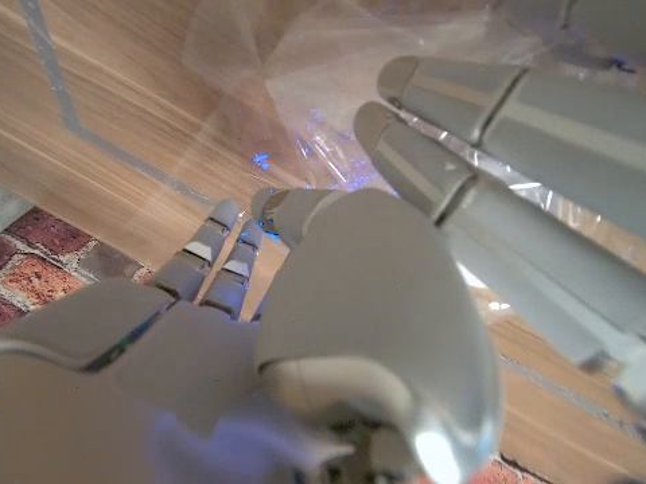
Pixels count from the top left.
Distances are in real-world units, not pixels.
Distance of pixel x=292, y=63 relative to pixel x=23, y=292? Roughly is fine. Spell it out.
fifty-one centimetres

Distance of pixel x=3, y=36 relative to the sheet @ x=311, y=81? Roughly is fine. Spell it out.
twenty-six centimetres

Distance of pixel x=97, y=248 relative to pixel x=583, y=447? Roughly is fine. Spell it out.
seventy-eight centimetres

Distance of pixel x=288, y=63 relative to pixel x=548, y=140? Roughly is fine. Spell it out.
fifteen centimetres

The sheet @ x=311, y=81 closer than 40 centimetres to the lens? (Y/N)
Y

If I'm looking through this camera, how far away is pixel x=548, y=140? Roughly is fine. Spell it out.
seven centimetres

